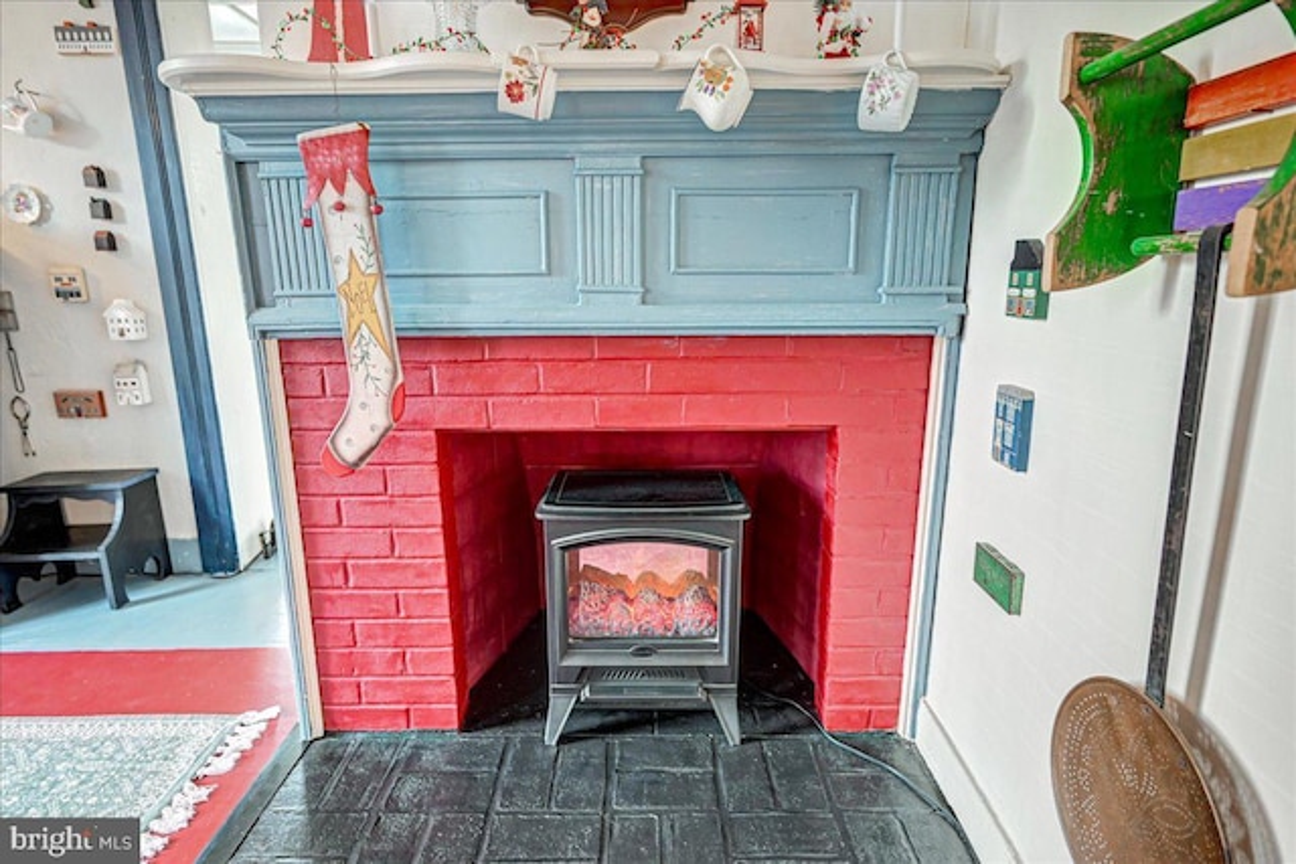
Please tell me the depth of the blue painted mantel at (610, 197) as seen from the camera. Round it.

6 ft

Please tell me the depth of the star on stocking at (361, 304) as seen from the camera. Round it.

5 ft

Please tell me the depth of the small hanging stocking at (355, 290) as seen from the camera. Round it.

5 ft

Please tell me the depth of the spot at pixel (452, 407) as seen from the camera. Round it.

6 ft

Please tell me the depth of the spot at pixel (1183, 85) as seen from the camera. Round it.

4 ft

